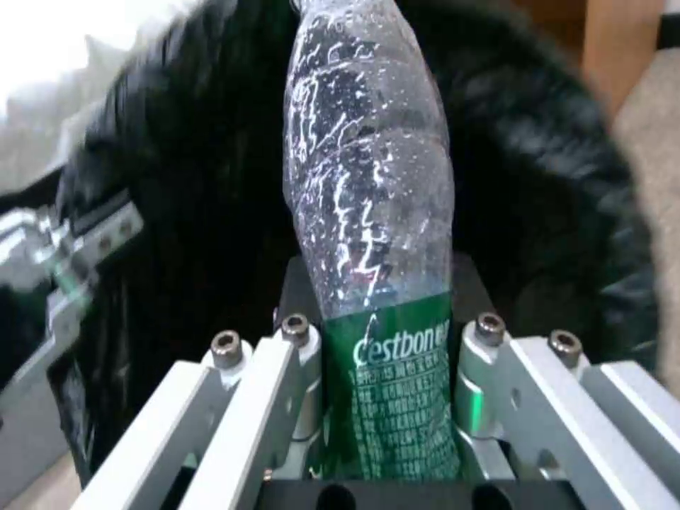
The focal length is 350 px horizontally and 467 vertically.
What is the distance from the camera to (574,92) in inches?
5.66

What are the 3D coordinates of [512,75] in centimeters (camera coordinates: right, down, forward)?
(7.7, -6.2, 15.4)

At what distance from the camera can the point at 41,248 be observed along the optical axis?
15.0 centimetres

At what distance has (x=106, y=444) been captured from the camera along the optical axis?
6.93 inches

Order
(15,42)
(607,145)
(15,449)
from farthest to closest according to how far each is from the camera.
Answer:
1. (15,449)
2. (15,42)
3. (607,145)

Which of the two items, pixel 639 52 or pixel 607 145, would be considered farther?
pixel 639 52

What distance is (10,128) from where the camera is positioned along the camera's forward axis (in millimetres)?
418

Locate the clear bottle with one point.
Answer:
(368, 205)

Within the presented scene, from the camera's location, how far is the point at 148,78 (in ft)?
0.540

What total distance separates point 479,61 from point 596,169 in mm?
61

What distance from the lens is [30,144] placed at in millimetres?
444

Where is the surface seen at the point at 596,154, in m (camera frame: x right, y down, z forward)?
(0.106, -0.032, 0.143)

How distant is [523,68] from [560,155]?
0.110 feet

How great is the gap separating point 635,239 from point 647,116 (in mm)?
622

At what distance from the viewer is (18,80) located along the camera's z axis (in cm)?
40.7

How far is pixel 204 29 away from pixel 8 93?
411mm

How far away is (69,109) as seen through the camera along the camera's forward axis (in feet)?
1.485
